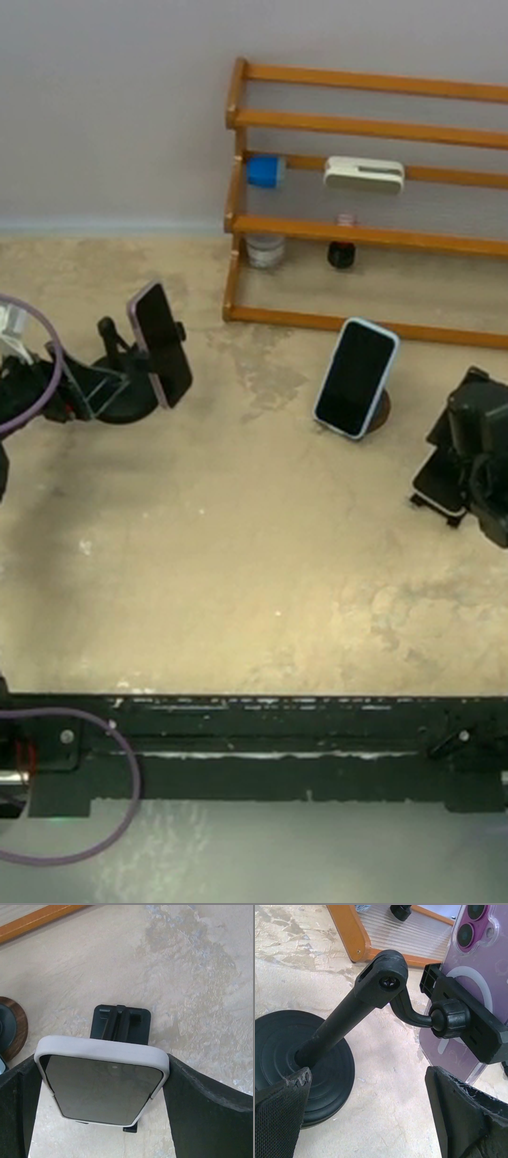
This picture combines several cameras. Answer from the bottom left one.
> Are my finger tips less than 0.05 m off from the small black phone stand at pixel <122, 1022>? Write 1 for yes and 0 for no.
0
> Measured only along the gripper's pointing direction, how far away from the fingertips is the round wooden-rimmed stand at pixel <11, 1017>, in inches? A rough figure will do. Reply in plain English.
The gripper's remaining advance to be level with the round wooden-rimmed stand at pixel <11, 1017> is 5 in.
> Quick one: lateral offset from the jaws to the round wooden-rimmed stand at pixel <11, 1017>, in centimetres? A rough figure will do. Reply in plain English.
The off-center distance of the round wooden-rimmed stand at pixel <11, 1017> from the gripper centerline is 12 cm left.
